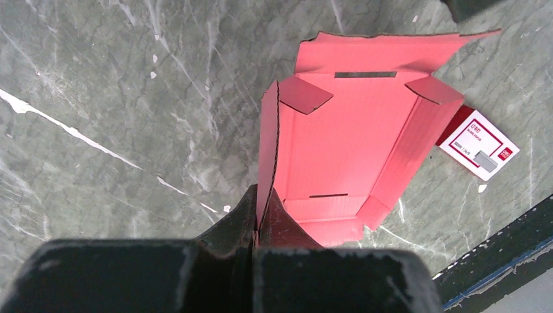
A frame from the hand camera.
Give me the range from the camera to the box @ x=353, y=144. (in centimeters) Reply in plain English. Along the camera's viewing axis, the box @ x=353, y=144 is 18 cm out.
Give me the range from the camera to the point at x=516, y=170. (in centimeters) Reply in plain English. Along the camera's viewing axis, the point at x=516, y=170 is 27 cm out.
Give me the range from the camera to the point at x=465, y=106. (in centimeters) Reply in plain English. Along the camera's viewing axis, the point at x=465, y=106 is 22 cm out.
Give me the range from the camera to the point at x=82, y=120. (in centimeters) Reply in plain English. Along the camera's viewing axis, the point at x=82, y=120 is 19 cm out.
